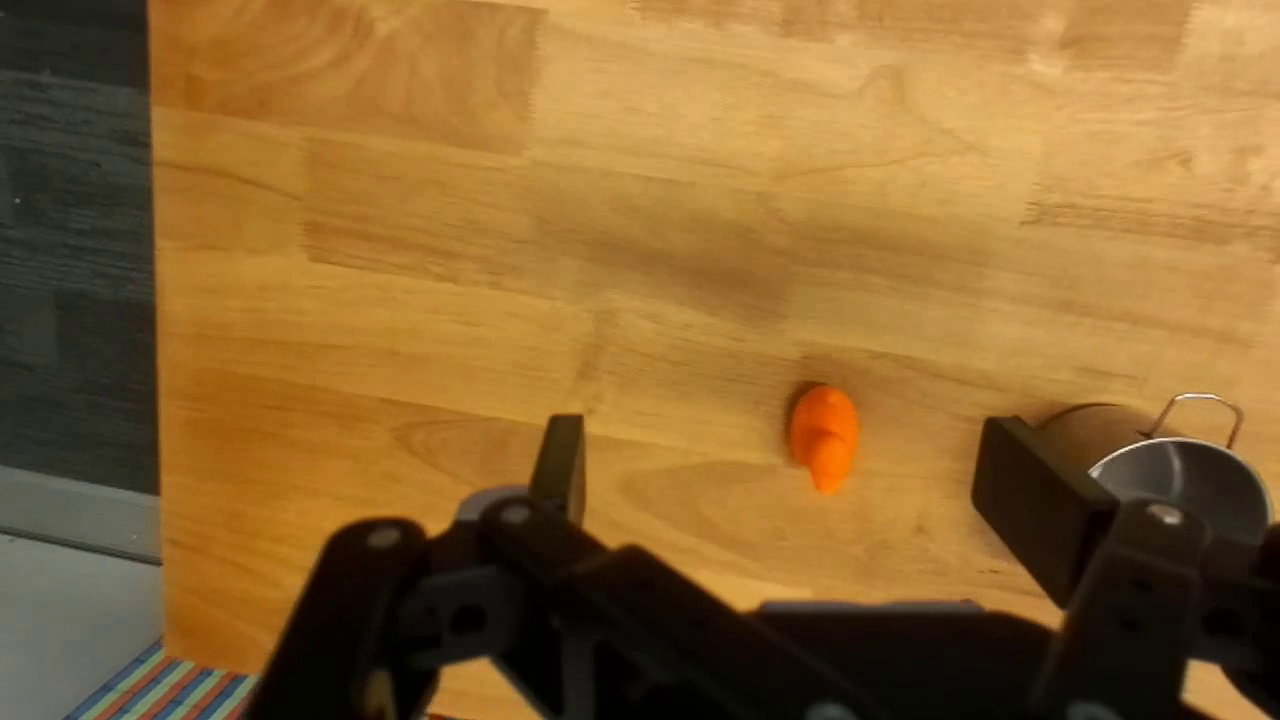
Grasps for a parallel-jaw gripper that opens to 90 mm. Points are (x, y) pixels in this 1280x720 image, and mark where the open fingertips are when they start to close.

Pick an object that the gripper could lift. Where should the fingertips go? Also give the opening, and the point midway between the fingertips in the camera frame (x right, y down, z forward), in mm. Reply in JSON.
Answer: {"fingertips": [[773, 422], [871, 441]], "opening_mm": 56, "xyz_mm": [101, 39, 413]}

